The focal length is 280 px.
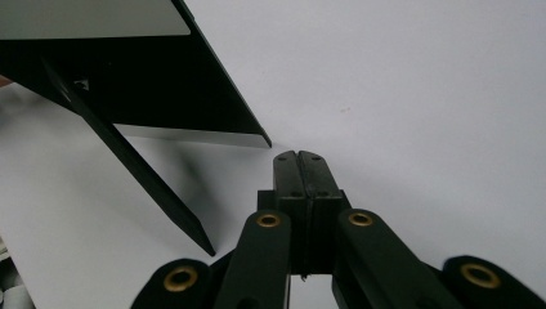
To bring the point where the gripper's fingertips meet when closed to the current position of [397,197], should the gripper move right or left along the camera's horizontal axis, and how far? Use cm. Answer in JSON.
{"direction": "right", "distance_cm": 7.5}

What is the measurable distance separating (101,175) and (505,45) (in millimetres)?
369

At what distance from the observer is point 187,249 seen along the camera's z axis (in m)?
0.194

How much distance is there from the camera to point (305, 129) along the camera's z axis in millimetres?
230

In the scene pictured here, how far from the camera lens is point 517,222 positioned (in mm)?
167

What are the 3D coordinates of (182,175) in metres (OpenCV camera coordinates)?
(-0.074, 0.018, 0.228)

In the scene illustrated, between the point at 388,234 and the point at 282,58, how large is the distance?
246 mm

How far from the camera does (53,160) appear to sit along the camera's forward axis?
26.5 cm

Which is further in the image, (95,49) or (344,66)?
(344,66)

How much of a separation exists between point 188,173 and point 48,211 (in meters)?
0.125

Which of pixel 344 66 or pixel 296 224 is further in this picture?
pixel 344 66

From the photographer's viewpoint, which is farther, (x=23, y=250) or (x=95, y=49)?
(x=23, y=250)

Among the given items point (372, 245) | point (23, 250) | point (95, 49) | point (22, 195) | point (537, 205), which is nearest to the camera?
point (372, 245)

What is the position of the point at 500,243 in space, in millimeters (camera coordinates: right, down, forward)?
(133, 52, 162)

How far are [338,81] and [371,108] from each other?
42 millimetres

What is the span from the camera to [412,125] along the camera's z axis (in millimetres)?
215

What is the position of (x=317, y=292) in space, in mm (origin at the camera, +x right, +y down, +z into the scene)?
(27, 84, 168)

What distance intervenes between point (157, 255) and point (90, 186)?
9.8 cm

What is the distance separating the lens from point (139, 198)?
22.4 cm

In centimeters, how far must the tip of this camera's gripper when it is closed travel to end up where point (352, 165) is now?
10.6

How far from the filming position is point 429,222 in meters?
0.176

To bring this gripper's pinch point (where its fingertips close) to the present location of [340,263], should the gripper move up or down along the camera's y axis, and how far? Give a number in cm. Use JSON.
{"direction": "down", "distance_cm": 2.2}

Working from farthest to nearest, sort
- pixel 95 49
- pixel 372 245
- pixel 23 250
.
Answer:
pixel 23 250
pixel 95 49
pixel 372 245

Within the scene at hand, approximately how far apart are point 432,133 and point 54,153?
336 mm

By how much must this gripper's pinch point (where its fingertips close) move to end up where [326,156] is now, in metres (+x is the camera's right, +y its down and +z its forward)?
(0.032, -0.005, 0.101)

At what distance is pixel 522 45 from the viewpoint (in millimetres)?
237

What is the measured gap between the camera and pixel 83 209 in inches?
8.99
